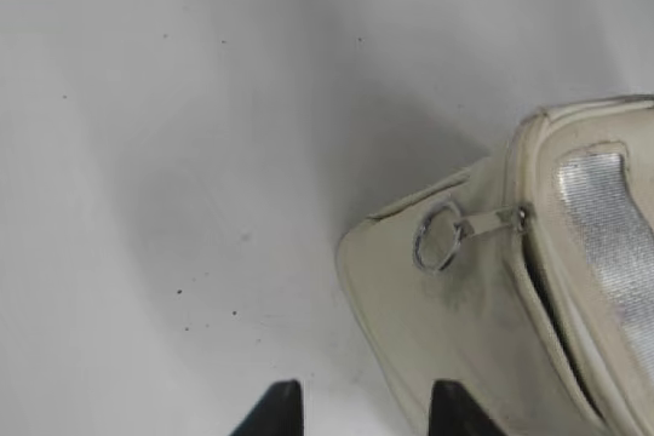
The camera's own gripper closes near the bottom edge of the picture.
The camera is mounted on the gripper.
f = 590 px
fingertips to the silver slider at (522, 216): 10.6 centimeters.
